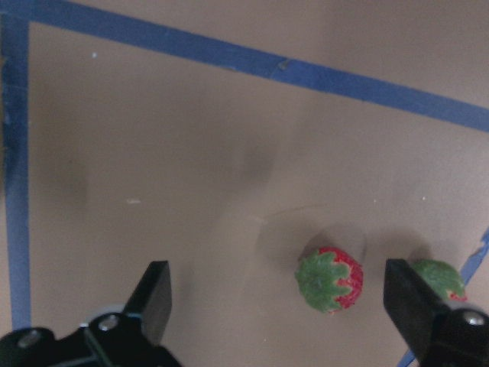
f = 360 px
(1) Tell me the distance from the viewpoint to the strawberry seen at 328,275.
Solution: Maybe 16.4 cm.
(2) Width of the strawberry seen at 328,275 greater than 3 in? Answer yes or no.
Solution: No.
